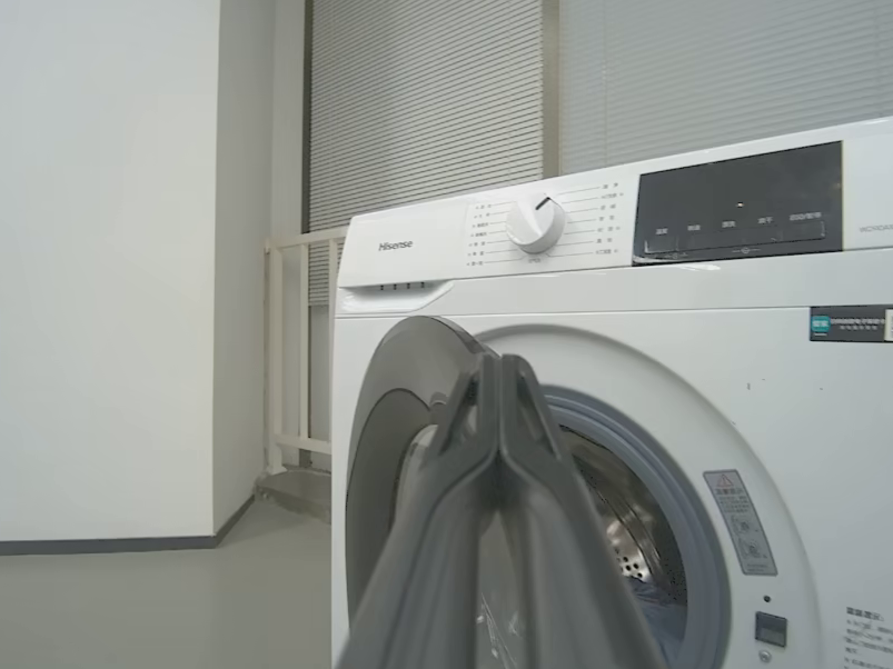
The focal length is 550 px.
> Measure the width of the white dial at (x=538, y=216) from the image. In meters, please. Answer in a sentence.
The width across the white dial at (x=538, y=216) works out to 0.051 m.
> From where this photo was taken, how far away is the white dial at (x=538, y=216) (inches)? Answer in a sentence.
The estimated depth of the white dial at (x=538, y=216) from the camera is 19.0 in.
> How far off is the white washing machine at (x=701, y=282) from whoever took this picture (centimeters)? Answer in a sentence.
The range from the camera to the white washing machine at (x=701, y=282) is 40.3 cm.
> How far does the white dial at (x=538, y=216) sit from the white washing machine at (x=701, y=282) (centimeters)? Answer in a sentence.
Measured in 3D, the distance from the white washing machine at (x=701, y=282) to the white dial at (x=538, y=216) is 14.9 cm.
